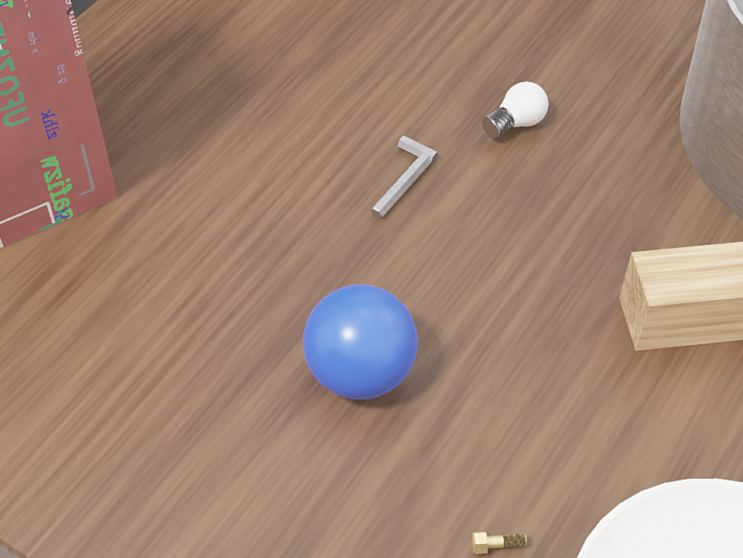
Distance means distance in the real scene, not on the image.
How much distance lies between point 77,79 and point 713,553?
1.270 feet

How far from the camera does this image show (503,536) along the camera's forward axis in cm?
57.4

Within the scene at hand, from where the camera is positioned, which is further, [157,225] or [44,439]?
[157,225]

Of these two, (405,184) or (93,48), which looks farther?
(93,48)

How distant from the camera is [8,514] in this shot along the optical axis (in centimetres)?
58.6

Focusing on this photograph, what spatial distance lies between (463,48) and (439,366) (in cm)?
24.3

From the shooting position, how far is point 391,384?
60.0 cm

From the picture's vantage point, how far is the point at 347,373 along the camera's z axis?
1.933ft

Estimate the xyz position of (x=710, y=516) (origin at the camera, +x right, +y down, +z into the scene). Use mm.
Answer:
(156, 109, 570)

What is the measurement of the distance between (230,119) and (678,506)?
0.351 m

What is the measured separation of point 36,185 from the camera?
0.667 m

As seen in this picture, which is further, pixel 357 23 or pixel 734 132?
pixel 357 23

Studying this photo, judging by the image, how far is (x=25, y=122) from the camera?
63.2cm

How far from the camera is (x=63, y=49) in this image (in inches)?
24.13

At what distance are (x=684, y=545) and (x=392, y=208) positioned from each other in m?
0.249

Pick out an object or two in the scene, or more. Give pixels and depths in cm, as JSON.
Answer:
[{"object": "bulb", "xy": [518, 109], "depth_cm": 72.5}, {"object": "bolt", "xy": [495, 542], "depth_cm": 57.1}]

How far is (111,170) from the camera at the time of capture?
68.9cm

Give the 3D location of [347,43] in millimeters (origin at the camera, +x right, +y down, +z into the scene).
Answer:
(-16, -150, 790)
